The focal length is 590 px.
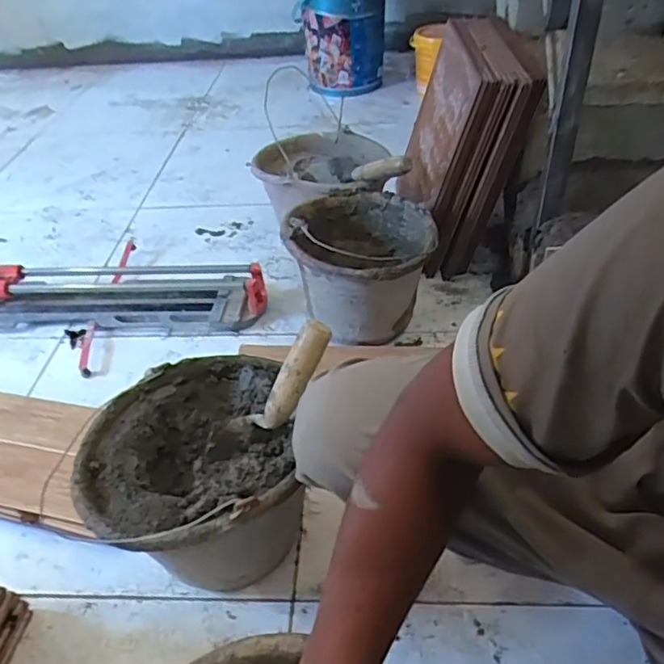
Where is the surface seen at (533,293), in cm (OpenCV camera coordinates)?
(10.5, -2.0, 30.8)

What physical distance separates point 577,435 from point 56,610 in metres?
0.703

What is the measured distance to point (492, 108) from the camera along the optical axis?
3.332 ft

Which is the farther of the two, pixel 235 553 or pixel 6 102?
pixel 6 102

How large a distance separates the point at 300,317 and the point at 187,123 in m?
1.096

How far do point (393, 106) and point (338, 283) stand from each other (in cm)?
130.8

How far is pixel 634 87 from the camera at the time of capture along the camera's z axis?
1.003 meters

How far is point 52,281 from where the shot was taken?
3.887 ft

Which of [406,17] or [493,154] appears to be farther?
[406,17]

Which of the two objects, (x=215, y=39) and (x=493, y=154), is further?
(x=215, y=39)

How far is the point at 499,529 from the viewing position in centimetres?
49.6

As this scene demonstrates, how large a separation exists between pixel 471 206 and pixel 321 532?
688 millimetres

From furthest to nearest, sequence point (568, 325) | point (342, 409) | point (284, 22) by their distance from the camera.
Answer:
point (284, 22), point (342, 409), point (568, 325)

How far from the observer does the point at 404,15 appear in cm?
222.1

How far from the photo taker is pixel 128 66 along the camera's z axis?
2.499 metres

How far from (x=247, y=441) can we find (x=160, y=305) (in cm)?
54.2

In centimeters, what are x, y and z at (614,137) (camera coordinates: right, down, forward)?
(50.7, -34.9, 105.6)

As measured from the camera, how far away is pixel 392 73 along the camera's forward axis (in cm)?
222.7

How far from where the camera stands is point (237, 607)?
72.2 centimetres

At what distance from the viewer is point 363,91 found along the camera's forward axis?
2.100m

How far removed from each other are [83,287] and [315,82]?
1252 millimetres

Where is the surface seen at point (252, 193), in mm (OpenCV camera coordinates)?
(-208, -362, 1536)

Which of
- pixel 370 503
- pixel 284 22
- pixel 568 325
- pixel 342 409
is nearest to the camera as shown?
pixel 568 325
